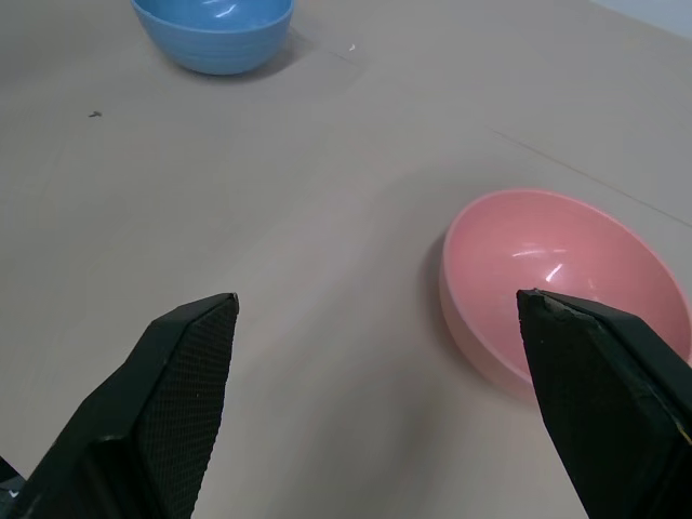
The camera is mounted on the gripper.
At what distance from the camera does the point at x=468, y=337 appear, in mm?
about 209 mm
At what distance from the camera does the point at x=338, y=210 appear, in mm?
about 299 mm
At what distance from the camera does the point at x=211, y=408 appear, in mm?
about 83 mm
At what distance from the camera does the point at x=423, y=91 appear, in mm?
about 408 mm
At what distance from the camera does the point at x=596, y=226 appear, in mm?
about 270 mm
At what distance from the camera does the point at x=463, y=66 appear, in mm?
about 448 mm
